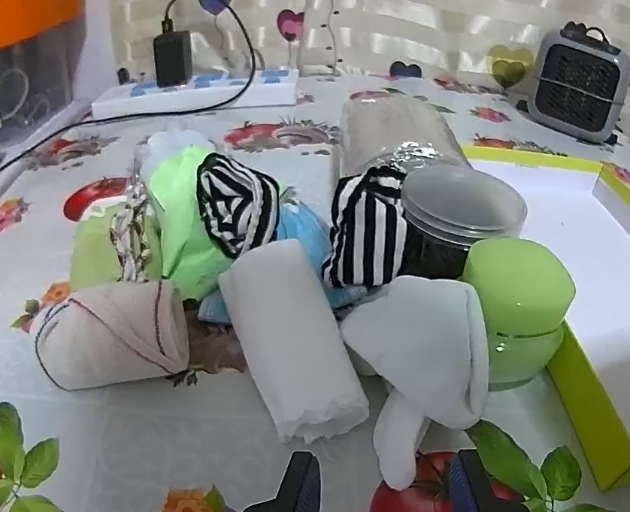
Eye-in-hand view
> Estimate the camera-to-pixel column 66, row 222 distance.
In this image, the depth of pixel column 66, row 222 is roughly 33.9cm.
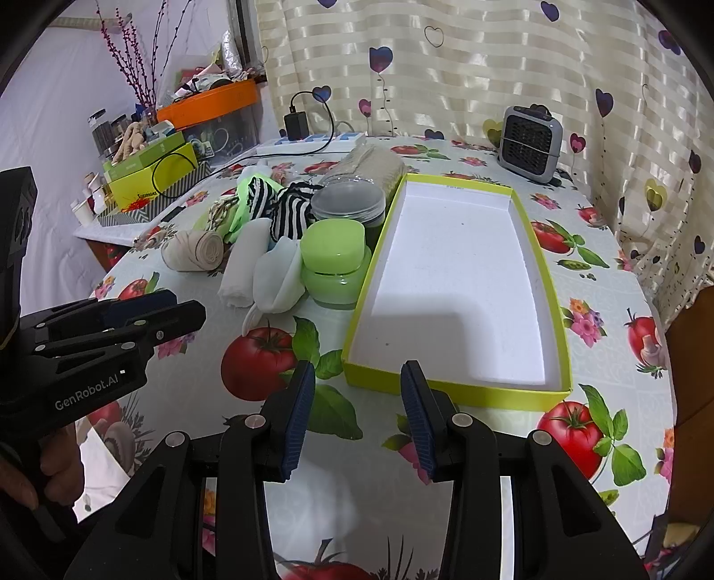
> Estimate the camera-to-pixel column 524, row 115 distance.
In this image, the depth of pixel column 524, row 115 is roughly 33.1cm.
